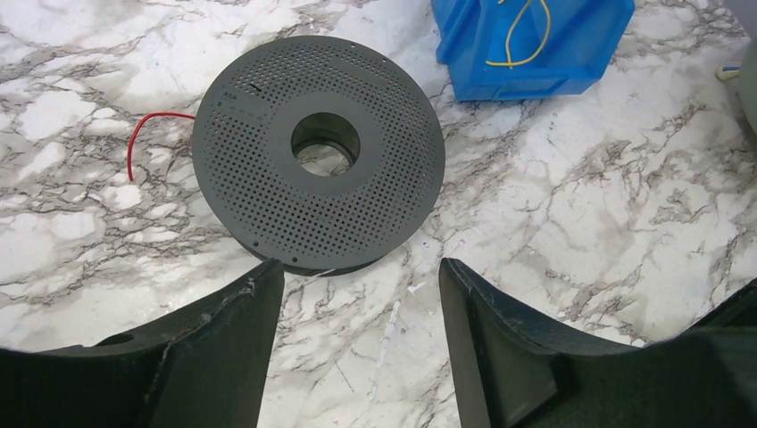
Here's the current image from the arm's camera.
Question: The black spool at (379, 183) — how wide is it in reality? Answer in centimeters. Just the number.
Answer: 19.6

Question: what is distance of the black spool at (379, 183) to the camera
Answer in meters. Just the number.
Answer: 0.309

